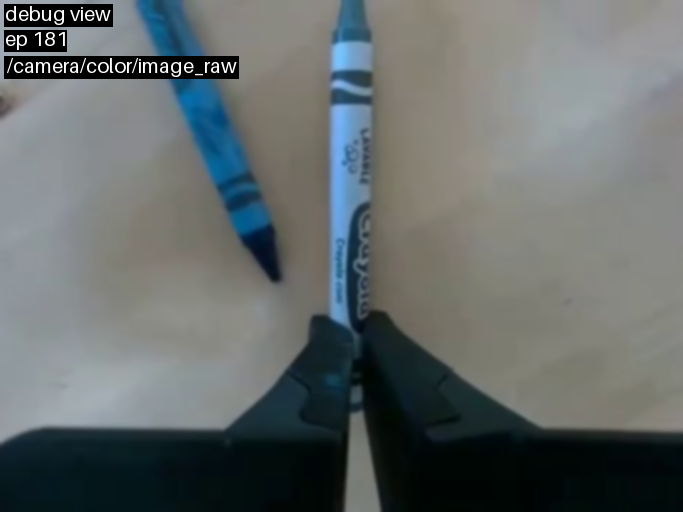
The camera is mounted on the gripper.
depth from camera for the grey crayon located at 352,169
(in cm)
8.3 cm
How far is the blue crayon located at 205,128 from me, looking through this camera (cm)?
8.1 cm
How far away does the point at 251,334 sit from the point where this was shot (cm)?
9.7 cm
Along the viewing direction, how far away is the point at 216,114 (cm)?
8.1 cm
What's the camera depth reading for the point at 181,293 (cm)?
9.4 cm
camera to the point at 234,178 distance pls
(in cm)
8.4 cm
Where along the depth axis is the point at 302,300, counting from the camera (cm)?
9.5 cm
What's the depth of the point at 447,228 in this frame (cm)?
9.1 cm
